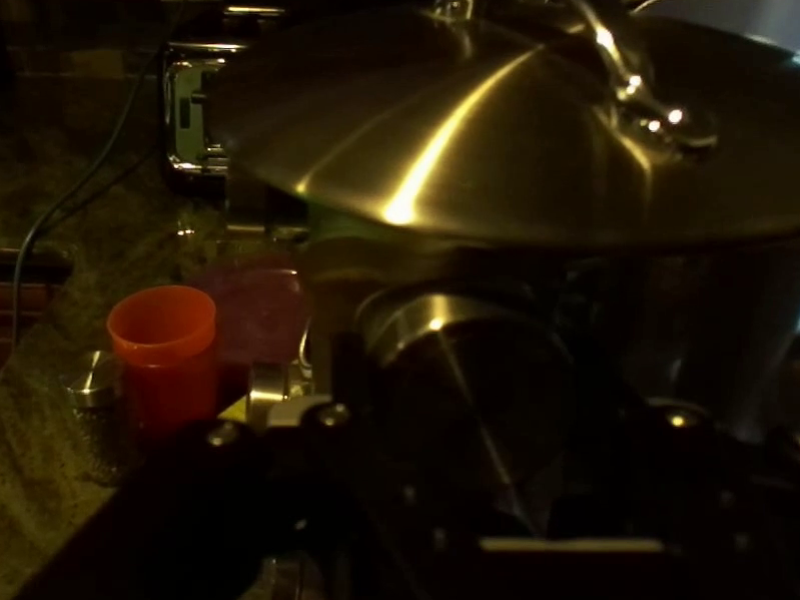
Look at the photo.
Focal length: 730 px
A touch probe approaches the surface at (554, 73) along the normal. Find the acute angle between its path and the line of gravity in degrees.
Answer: 8
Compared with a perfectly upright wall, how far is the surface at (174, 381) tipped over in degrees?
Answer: 4
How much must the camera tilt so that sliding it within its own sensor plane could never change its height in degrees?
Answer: 57
